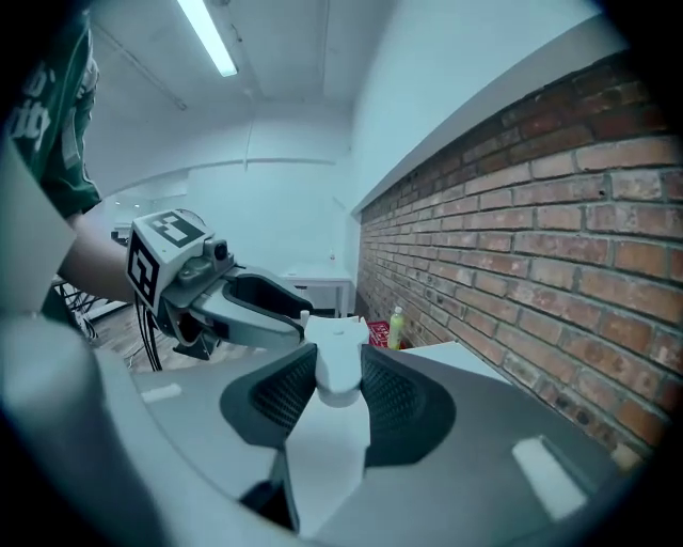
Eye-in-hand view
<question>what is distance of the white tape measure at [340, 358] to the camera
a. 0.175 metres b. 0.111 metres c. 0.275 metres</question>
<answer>b</answer>
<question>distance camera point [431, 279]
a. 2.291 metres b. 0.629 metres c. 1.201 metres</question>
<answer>b</answer>
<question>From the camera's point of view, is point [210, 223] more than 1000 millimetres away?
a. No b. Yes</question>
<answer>b</answer>
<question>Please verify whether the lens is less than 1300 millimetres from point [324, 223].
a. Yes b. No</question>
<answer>b</answer>
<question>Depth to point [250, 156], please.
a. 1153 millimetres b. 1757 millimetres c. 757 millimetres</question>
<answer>b</answer>
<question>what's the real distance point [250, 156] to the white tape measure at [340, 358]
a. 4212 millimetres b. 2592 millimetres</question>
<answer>b</answer>
